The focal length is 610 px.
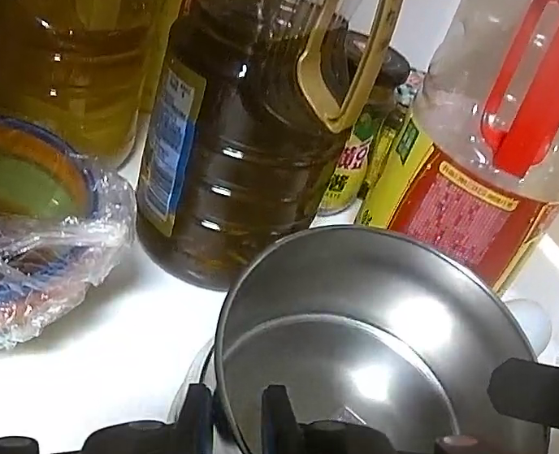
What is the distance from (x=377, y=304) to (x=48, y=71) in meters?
0.24

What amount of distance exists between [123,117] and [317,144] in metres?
0.14

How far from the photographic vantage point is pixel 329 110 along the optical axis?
306 mm

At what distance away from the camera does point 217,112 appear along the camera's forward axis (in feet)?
0.95

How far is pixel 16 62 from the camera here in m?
0.33

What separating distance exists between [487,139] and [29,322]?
0.24 m

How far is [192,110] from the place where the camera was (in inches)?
11.53

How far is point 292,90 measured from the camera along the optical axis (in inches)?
11.55

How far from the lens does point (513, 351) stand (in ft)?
0.64

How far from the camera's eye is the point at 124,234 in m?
0.26

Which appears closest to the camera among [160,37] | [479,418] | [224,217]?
[479,418]

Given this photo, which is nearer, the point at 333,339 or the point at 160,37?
the point at 333,339

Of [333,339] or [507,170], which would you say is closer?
[333,339]

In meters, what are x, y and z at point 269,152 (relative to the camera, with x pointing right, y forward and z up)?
(-0.005, 0.305, 0.038)

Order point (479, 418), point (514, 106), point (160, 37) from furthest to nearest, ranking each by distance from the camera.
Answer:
point (160, 37)
point (514, 106)
point (479, 418)

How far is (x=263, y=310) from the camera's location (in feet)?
0.66

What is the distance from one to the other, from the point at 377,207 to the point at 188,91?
0.461ft

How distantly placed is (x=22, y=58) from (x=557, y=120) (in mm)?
304

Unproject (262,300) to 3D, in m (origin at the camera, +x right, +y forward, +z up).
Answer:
(-0.005, 0.198, -0.024)

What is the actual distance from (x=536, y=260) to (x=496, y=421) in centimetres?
25.1

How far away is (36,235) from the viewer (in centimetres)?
23.6

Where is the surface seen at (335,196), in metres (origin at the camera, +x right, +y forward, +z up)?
(0.040, 0.426, 0.022)

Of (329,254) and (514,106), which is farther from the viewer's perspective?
(514,106)
